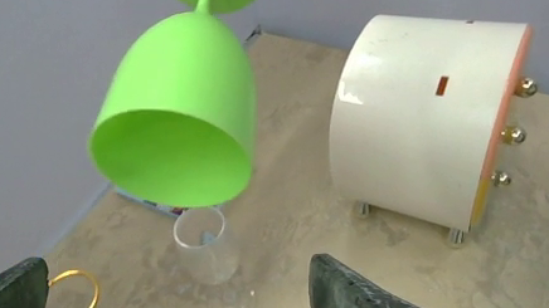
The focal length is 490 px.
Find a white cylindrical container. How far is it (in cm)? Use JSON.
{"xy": [428, 84], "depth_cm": 50.7}
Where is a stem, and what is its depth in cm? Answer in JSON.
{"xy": [204, 3], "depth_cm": 30.2}
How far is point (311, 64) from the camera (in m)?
0.951
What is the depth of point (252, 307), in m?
0.658
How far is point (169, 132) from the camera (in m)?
0.256
